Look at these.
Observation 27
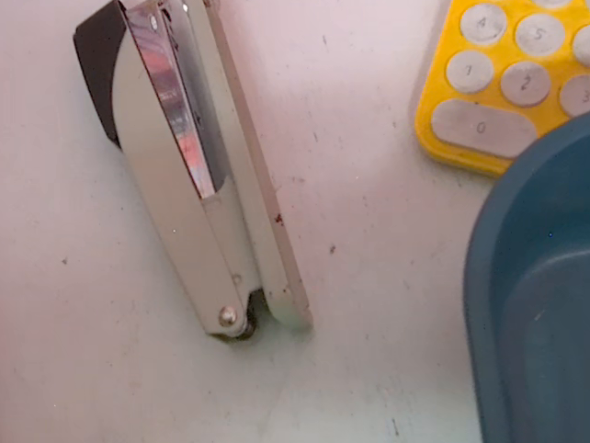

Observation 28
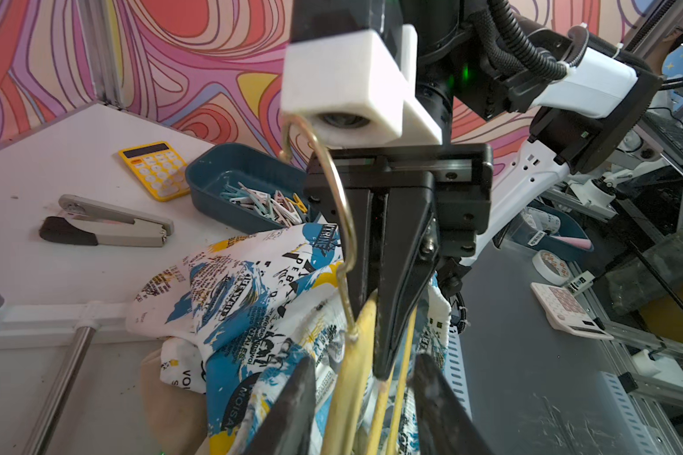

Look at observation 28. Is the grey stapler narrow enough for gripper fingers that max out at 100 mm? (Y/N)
Y.

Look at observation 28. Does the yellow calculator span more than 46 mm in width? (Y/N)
Y.

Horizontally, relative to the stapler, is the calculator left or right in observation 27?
Right.

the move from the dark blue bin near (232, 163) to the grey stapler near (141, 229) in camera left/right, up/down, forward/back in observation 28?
Left by 61 mm / down by 120 mm / back by 179 mm.

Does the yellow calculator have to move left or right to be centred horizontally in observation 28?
Right.

